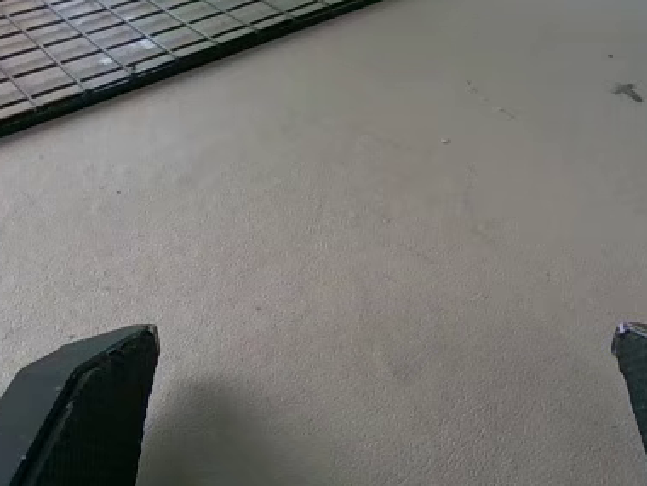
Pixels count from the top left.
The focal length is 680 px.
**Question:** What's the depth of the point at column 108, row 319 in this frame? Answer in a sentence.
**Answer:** In camera coordinates, the point at column 108, row 319 has a depth of 12.0 centimetres.

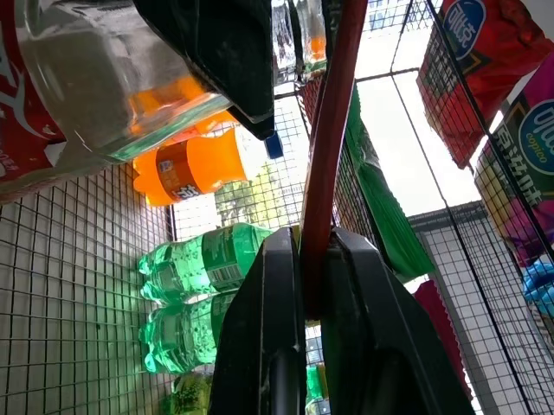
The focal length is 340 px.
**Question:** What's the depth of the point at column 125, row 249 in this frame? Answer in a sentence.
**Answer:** In camera coordinates, the point at column 125, row 249 has a depth of 31.9 centimetres.

